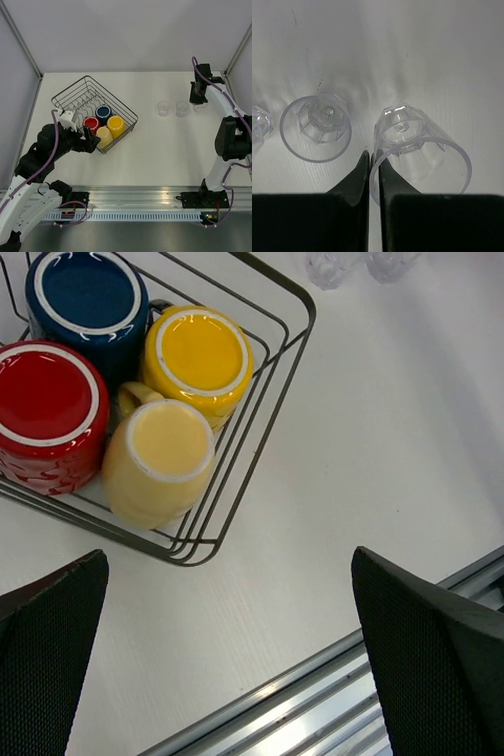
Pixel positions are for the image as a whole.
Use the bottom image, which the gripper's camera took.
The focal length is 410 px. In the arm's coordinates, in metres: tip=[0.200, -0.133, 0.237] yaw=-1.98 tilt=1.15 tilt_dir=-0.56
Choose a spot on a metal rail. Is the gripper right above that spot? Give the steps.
Metal rail: pixel (332, 685)
Where the gripper would land: (150, 587)
Gap right in the image ≈ 0.178 m
Gap up in the image ≈ -0.092 m
Image right, in the arm's axes = (cos(yaw), sin(yaw)) = (cos(-1.98), sin(-1.98)) = (-0.398, -0.917)
Image up, in the arm's axes = (-sin(yaw), cos(yaw)) = (0.917, -0.398)
Move = gap right × image right + gap up × image up = 0.178 × (-0.398, -0.917) + (-0.092) × (0.917, -0.398) = (-0.155, -0.127) m
New position = tip + move = (0.200, -0.133) + (-0.155, -0.127) = (0.045, -0.260) m
Distance to move = √((-0.155)² + (-0.127)²) = 0.200 m
Lined up (within 0.02 m)? 0.200 ≥ 0.02, so no
